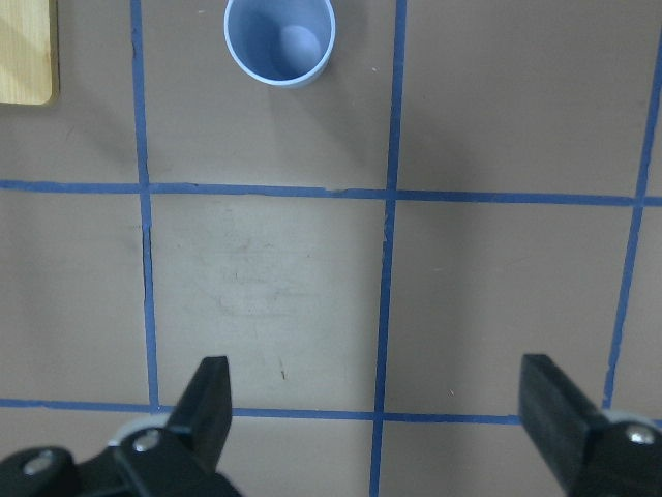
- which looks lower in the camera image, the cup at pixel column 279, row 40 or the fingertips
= the fingertips
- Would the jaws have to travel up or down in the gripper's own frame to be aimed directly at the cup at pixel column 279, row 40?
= up
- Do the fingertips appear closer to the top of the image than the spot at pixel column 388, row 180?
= no
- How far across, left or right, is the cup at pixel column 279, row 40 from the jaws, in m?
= 0.073 to the left
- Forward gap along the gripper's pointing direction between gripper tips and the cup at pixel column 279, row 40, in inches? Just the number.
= 12.5
